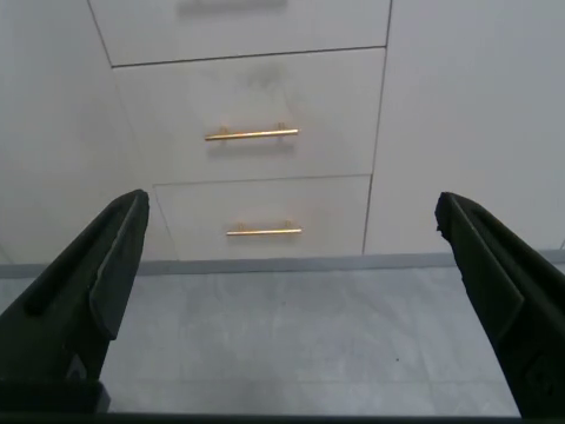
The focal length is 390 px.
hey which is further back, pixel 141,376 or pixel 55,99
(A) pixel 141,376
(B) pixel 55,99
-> (A) pixel 141,376
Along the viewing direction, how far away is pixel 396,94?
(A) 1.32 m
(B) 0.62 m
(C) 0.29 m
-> (B) 0.62 m
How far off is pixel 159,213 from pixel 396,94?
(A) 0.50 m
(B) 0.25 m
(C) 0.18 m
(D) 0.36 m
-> (A) 0.50 m
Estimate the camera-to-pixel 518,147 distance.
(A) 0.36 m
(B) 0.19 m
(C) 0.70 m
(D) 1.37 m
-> (C) 0.70 m
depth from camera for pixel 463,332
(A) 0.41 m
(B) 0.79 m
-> (B) 0.79 m
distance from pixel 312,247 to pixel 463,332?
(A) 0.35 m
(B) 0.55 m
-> (A) 0.35 m
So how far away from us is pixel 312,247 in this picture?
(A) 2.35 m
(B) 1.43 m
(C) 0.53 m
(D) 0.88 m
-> (D) 0.88 m
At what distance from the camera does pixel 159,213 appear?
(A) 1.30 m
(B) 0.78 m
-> (B) 0.78 m
